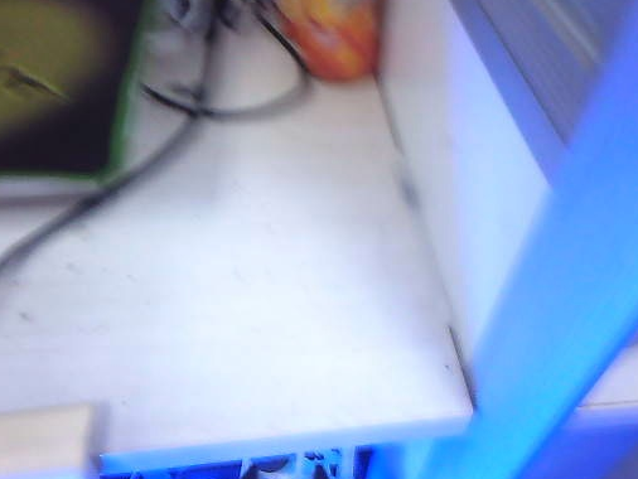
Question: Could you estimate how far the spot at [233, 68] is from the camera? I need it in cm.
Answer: 49.2 cm

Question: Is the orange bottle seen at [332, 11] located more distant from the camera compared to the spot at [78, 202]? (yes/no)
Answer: yes

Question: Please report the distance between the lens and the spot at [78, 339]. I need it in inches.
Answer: 12.0 in

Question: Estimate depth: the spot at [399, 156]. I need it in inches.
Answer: 16.5 in

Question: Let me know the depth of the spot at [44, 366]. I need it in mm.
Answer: 295 mm

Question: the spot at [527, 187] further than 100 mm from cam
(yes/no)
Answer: yes

